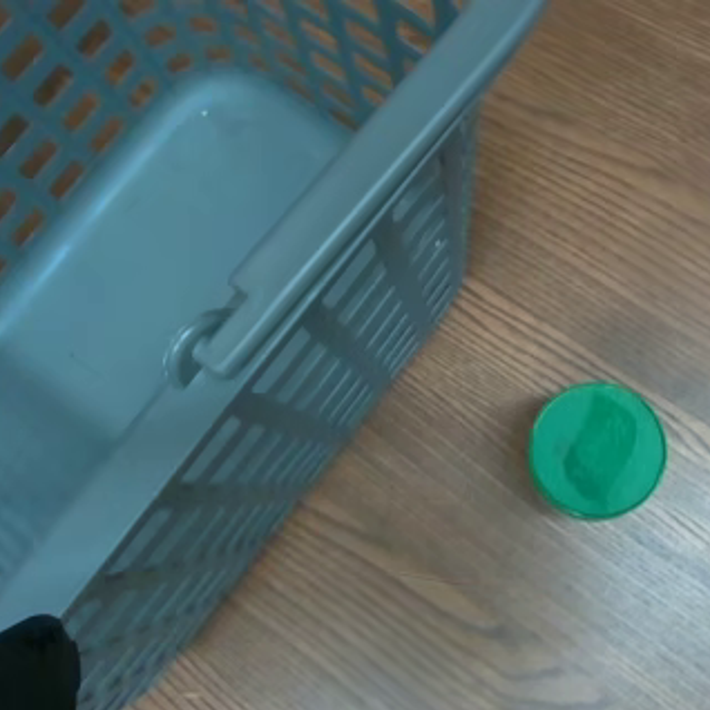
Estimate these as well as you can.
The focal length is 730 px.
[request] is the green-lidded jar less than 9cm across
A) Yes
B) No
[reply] A) Yes
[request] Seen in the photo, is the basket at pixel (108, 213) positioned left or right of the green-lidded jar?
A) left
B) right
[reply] A) left
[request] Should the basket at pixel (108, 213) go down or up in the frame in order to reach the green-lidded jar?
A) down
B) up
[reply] A) down
